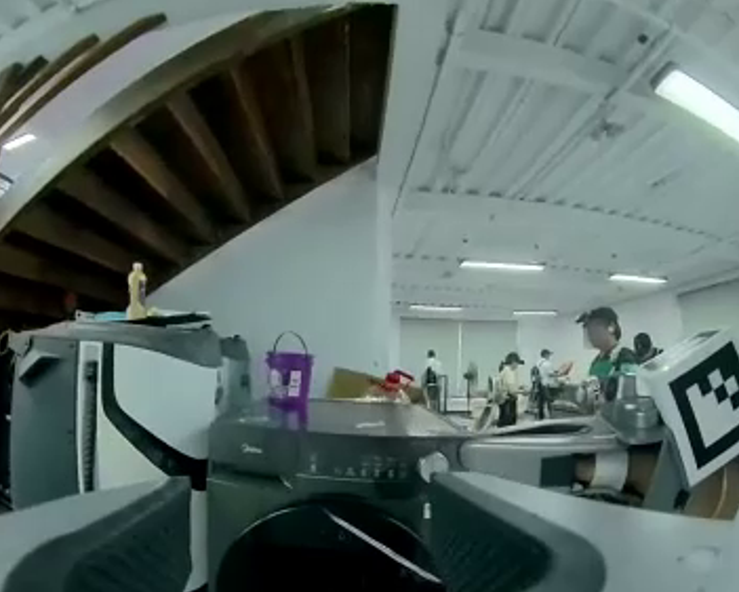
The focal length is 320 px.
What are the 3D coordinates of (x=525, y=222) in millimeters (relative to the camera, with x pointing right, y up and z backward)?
(1634, 774, -3263)

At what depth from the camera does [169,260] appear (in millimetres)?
1881

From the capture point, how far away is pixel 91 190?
104.9 cm

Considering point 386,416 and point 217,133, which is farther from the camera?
point 217,133

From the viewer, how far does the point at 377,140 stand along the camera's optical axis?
7.172 ft

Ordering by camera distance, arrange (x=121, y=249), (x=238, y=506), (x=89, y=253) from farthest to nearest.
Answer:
1. (x=121, y=249)
2. (x=89, y=253)
3. (x=238, y=506)

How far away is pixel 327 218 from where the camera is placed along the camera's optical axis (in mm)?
2224

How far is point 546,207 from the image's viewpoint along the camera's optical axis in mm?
3180

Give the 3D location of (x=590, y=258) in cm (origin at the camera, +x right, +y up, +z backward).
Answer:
(314.7, 56.9, -424.8)

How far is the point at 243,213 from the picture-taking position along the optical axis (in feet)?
6.498

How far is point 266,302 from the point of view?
6.735 ft

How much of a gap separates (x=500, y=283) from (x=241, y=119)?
4.241 metres

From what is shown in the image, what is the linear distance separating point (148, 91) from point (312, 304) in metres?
1.522

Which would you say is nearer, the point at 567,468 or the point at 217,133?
the point at 567,468

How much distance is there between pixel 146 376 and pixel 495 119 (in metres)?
2.484

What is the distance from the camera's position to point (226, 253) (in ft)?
6.769

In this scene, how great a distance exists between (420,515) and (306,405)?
517mm

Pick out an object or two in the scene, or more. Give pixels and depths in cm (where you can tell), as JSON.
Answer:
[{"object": "control strip", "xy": [333, 470], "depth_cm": 59.1}, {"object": "wooden staircase", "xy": [47, 194]}]
